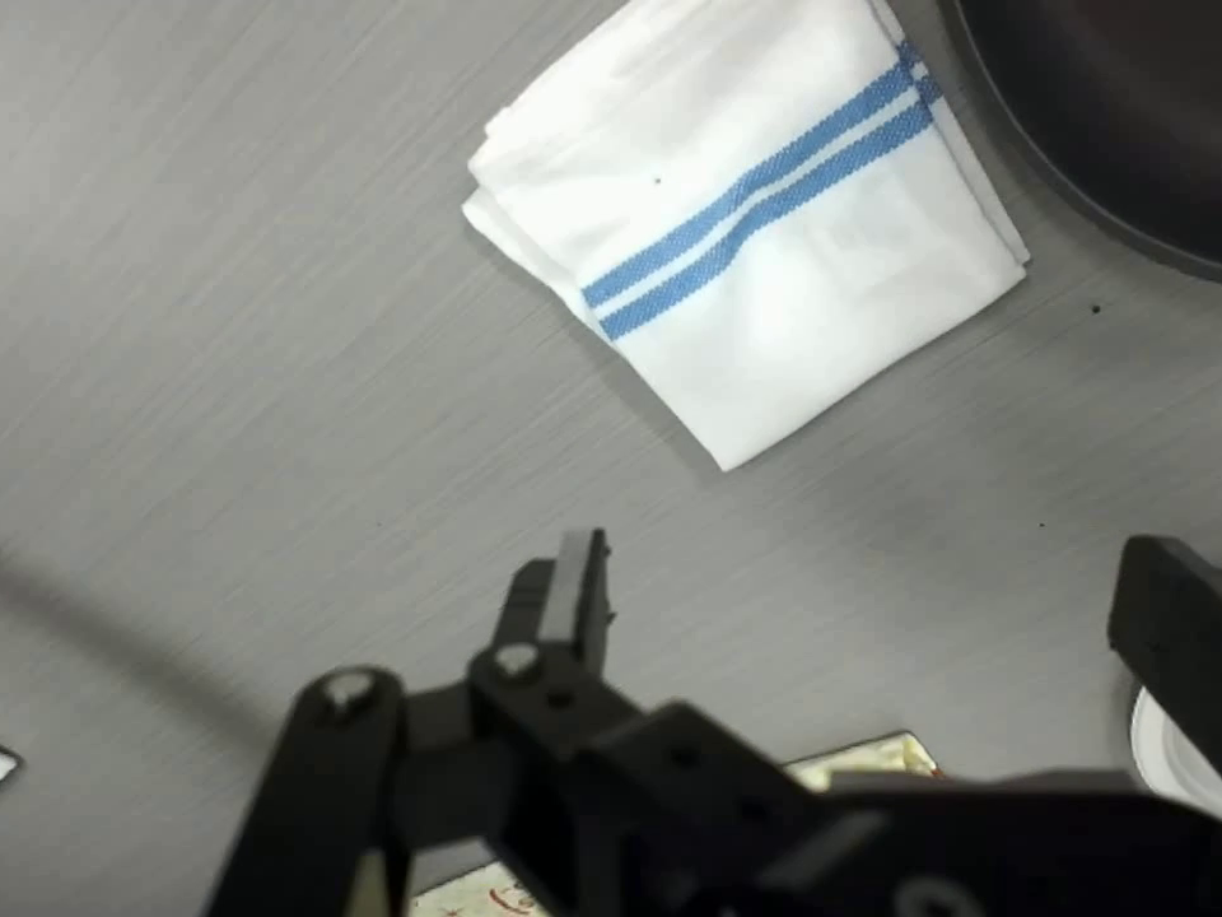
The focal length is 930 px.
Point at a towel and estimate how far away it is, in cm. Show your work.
Location: (735, 189)
Endpoints: (569, 309), (928, 76)
Apparent size = sqrt((928 - 569)**2 + (309 - 76)**2) = 428 px
True size ~ 15.6 cm
Distance from the camera = focal length * true size / apparent size = 930 * 15.6 / 428 = 33.9 cm
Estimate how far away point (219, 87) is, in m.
0.34
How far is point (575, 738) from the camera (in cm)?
10.1
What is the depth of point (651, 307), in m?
0.36
